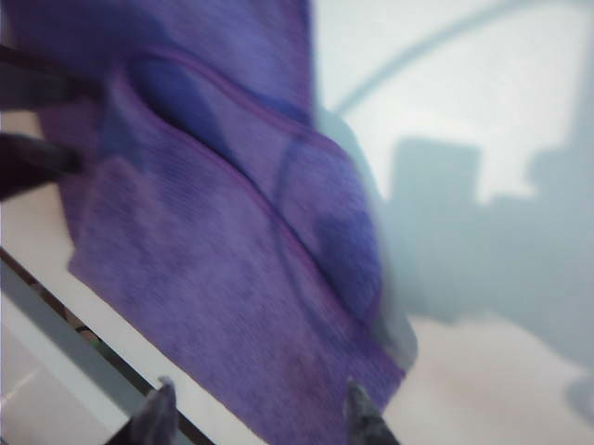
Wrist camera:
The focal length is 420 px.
> What direction, left or right, puts the gripper in line with the cloth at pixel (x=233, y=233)?
[A] right
[B] left
[B] left
> Let me know the depth of the cloth.
[A] 86.7 cm
[B] 50.5 cm
[C] 29.4 cm
[D] 17.1 cm
[D] 17.1 cm
